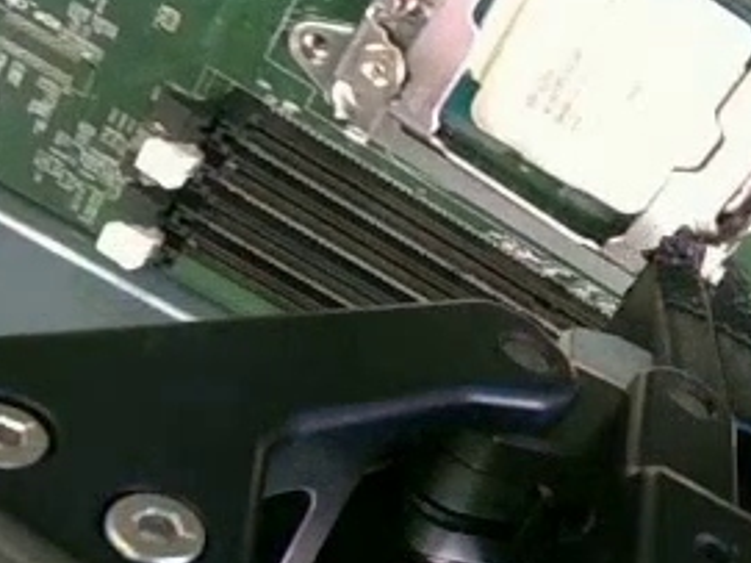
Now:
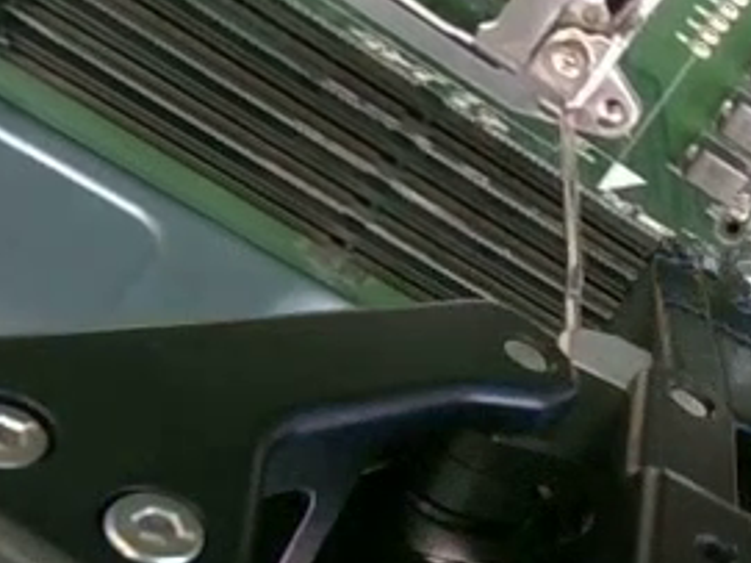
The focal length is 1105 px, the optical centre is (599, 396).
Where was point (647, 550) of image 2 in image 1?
on the gripper
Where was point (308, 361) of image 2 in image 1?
on the gripper
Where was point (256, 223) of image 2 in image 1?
hidden
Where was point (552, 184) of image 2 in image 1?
hidden
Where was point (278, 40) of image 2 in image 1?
[428, 242]
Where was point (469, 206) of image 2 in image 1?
hidden
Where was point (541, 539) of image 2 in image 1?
on the gripper
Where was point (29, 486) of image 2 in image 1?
on the gripper
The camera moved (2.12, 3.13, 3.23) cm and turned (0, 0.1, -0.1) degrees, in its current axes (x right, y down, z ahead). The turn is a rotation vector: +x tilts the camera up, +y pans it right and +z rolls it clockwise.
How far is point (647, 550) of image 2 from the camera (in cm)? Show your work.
Same point in image 1: it moves with the camera, so can't triangulate
Depth ~ 8.7 cm
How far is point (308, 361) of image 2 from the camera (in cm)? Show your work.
Same point in image 1: it moves with the camera, so can't triangulate
Depth ~ 9.5 cm
